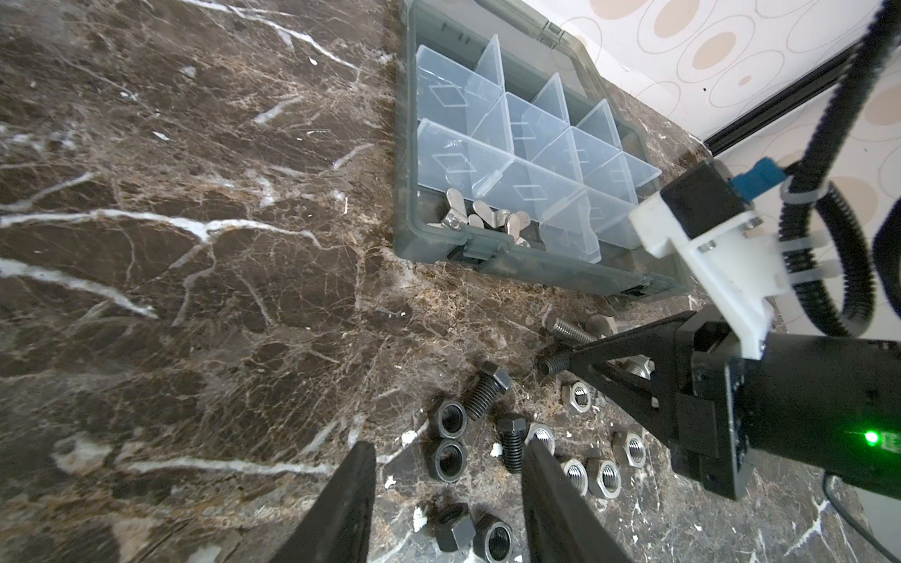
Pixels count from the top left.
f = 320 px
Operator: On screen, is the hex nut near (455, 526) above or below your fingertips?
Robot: Below.
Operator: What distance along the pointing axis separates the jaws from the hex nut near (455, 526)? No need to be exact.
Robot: 3 cm.
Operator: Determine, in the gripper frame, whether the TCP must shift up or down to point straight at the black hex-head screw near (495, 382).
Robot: Down.
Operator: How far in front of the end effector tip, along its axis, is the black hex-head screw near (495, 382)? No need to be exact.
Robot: 9 cm.
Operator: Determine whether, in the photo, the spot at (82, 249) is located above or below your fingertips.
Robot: Above.
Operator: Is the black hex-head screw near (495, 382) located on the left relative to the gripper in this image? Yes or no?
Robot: No.
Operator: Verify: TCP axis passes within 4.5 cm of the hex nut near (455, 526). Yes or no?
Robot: No.
